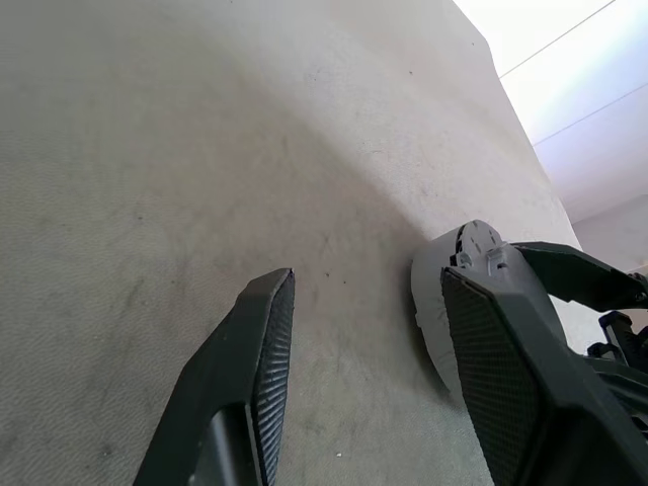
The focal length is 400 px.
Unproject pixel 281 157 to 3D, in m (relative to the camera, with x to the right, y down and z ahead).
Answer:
(-0.017, -0.036, 0.162)

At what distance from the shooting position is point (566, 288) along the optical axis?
203 mm

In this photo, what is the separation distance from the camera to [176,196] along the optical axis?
0.117m

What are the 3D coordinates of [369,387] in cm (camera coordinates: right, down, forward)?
(1.6, 4.9, 13.9)

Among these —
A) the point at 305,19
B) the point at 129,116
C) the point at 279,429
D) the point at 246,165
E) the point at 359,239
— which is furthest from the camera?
the point at 305,19

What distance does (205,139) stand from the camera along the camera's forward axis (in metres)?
0.136

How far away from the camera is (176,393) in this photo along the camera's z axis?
2.72 inches

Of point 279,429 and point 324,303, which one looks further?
point 324,303

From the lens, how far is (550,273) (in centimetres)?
20.0

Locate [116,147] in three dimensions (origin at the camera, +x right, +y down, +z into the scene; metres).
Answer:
(-0.058, -0.028, 0.111)

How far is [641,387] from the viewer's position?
0.490 ft

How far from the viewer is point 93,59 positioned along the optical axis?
11.8 cm

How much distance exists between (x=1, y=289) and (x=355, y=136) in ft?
0.570

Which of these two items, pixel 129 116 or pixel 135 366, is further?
pixel 129 116

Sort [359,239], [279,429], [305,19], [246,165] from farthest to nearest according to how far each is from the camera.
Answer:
[305,19]
[359,239]
[246,165]
[279,429]

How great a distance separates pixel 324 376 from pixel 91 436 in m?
0.067

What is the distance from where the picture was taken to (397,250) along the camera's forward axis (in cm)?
19.5

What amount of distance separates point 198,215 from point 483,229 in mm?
134

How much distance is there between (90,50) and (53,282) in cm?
7.6

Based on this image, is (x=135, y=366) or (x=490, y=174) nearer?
(x=135, y=366)

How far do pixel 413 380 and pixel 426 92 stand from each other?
27.0 centimetres

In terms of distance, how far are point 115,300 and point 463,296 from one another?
8.2 centimetres

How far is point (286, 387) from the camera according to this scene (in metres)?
0.099
